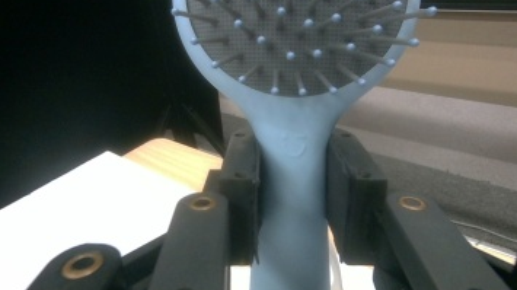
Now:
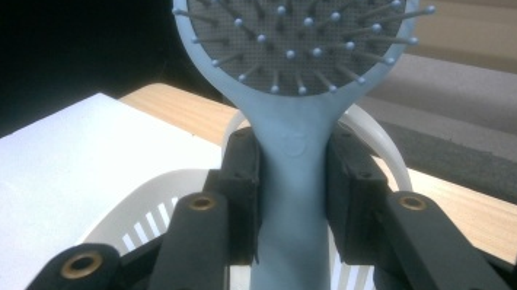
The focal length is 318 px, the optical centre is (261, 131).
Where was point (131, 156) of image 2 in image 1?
[136, 211]
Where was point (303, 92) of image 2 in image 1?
moved
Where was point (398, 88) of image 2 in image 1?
[394, 120]
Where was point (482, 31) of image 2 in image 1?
[466, 66]
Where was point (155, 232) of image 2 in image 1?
hidden
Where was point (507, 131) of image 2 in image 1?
[503, 160]
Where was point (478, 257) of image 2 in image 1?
on the gripper
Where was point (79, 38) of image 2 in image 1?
[87, 91]
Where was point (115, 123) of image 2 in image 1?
[122, 179]
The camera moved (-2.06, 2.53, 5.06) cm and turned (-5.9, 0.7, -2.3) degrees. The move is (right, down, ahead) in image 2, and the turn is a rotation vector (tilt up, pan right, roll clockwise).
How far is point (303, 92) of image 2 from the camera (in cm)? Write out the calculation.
In image 1: it moved, so can't triangulate
Depth ≈ 8.3 cm
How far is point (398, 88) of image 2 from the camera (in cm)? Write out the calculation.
In image 1: (394, 120)
Lens distortion: small
Without the rotation = (394, 120) rotated by (5.9, -0.7, 2.3) degrees = (391, 92)
Shift in x = 391 − 398 = -7 px, too small to triangulate
Depth ≈ 191.0 cm
